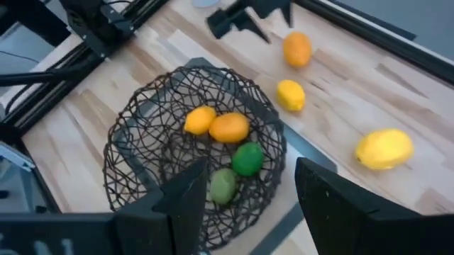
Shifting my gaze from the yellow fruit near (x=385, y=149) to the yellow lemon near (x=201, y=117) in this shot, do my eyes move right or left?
Left.
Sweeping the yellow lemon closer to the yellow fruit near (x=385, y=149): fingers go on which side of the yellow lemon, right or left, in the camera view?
Left.
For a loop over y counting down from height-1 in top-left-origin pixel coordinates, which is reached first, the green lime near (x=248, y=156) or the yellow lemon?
The green lime.
